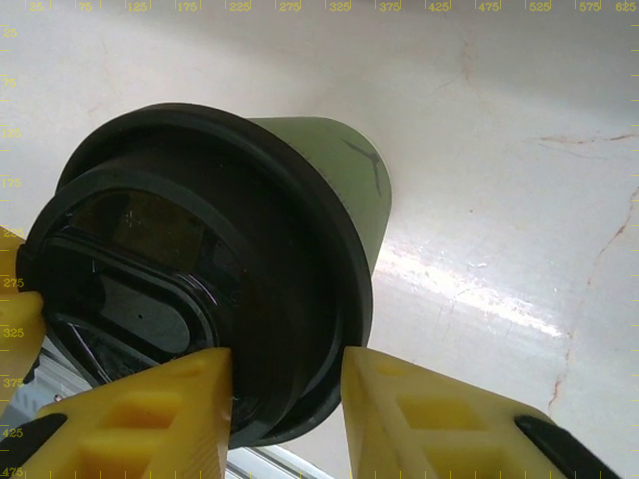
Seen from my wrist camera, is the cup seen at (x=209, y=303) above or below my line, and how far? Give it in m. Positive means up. +0.017
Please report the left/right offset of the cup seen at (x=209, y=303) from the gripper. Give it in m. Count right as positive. -0.016
